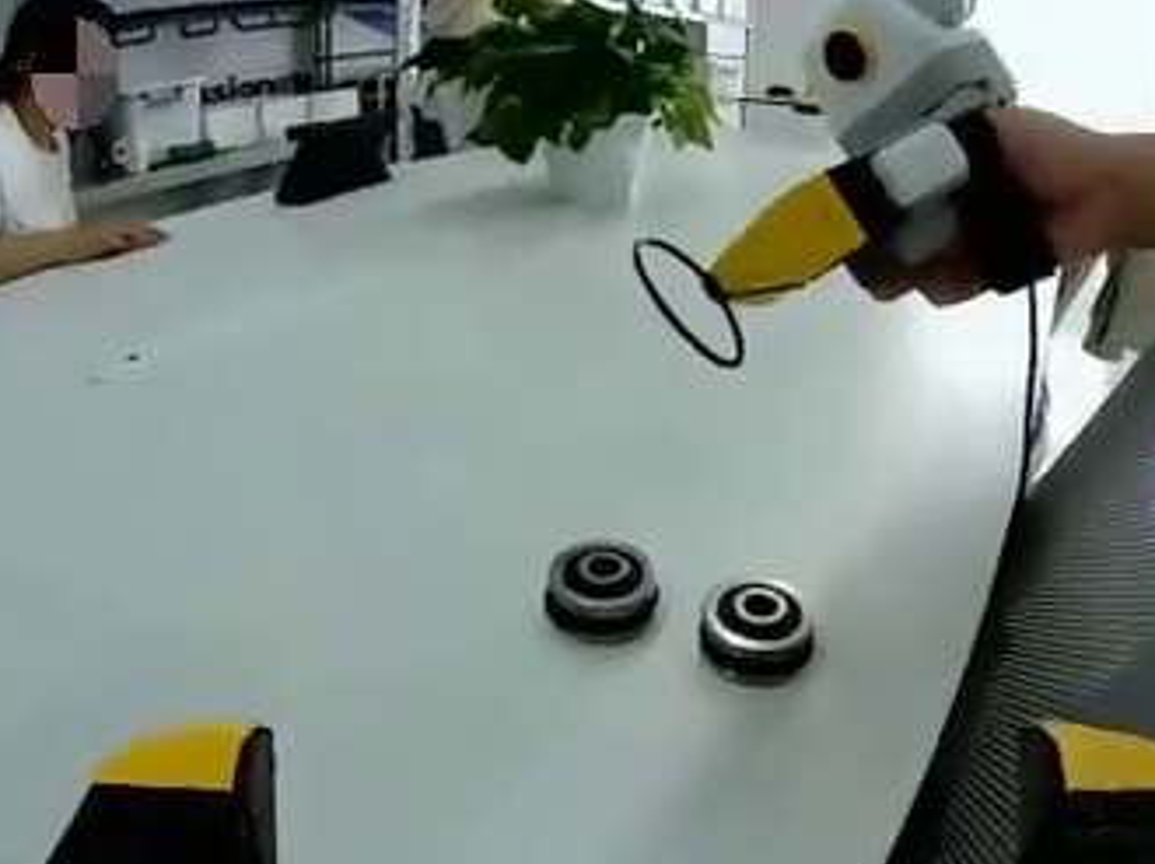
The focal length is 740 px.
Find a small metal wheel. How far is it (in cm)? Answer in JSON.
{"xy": [600, 596], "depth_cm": 26.8}
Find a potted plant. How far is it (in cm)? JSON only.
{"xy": [575, 75], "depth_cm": 86.2}
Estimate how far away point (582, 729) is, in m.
0.231
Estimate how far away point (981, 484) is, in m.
0.382
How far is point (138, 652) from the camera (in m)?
0.229
